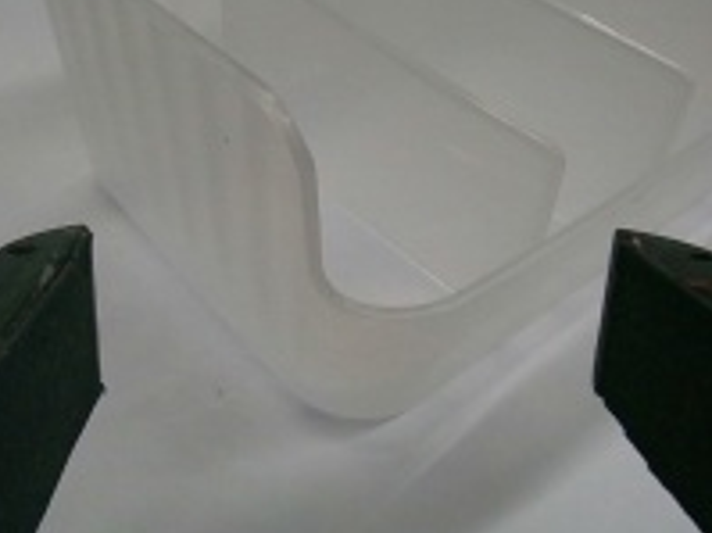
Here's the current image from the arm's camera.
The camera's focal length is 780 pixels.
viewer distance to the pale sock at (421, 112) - Not in view.
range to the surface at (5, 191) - 228mm.
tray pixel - (202, 130)
